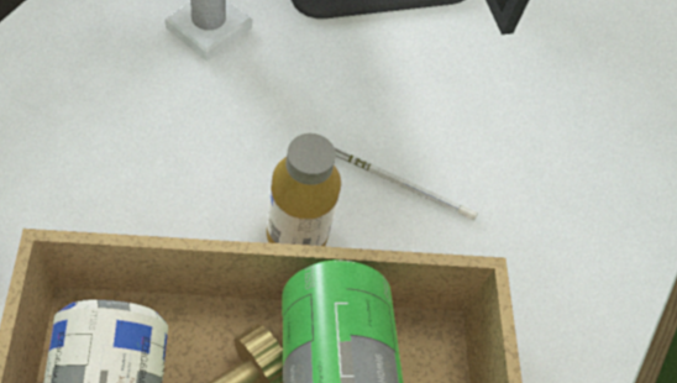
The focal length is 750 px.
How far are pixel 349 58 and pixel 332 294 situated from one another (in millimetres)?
276

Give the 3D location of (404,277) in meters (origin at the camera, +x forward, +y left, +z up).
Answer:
(0.488, -0.042, -0.055)

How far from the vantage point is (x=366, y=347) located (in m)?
0.408

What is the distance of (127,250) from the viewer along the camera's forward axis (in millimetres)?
454

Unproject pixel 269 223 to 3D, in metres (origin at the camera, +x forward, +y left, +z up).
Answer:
(0.522, 0.048, -0.022)

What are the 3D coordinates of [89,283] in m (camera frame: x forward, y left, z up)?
(0.499, 0.169, -0.063)

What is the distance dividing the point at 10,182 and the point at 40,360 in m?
0.145

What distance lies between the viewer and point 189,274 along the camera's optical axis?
48.6 centimetres

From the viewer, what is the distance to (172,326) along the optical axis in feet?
1.645

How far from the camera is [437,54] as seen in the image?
66.0 cm

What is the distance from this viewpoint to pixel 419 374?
0.509 metres

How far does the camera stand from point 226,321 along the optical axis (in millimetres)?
509

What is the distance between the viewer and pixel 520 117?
0.635m

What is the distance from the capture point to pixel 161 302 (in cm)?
50.9
